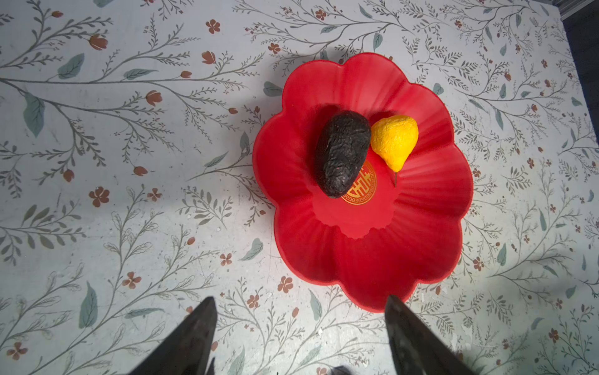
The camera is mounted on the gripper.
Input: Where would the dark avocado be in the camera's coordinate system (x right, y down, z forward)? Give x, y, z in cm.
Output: (4.3, -3.1, 21.2)
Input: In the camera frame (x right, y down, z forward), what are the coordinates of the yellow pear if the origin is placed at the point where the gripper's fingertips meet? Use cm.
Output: (10.6, -10.1, 14.1)
